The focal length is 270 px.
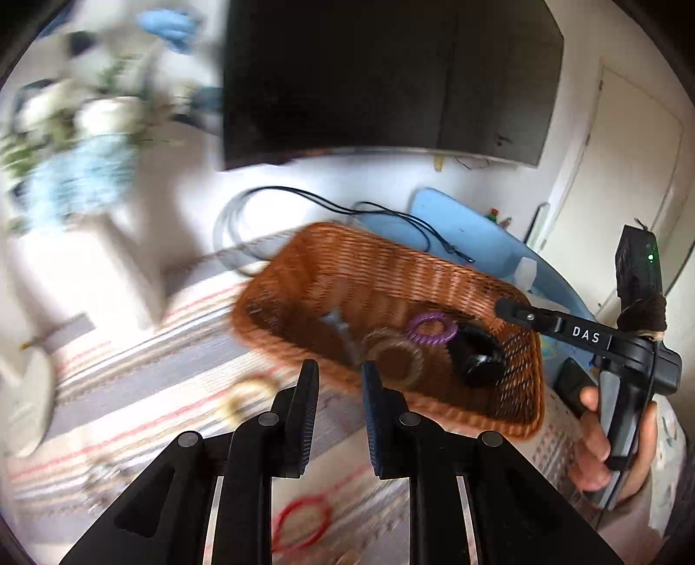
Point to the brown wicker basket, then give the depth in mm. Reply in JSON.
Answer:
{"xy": [348, 270], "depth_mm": 339}

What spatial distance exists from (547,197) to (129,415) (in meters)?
2.344

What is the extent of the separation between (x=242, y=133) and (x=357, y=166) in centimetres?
26.8

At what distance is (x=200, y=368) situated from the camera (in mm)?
240

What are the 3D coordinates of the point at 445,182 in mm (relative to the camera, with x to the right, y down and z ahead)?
(254, -284, 586)

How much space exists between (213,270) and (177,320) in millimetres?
89

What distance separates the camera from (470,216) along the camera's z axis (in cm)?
40.5

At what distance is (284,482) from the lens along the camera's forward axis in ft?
0.585

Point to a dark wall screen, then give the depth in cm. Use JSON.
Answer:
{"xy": [382, 74], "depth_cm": 21.3}

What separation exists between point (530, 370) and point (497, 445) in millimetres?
201

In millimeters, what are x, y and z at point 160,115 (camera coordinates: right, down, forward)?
(-186, -187, 180)

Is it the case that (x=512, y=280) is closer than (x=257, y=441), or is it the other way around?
(x=257, y=441)

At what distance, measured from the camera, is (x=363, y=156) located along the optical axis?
41.1 cm

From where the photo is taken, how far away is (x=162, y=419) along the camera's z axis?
0.634 ft

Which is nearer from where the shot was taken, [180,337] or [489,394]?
[489,394]

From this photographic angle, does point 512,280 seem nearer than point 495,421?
No

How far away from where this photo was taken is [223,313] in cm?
29.2

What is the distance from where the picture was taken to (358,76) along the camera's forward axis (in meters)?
0.203

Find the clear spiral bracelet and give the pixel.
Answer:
[395,357]

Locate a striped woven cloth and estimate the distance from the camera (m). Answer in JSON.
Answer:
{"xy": [143, 370], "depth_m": 0.223}

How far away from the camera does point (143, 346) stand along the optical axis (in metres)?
0.241
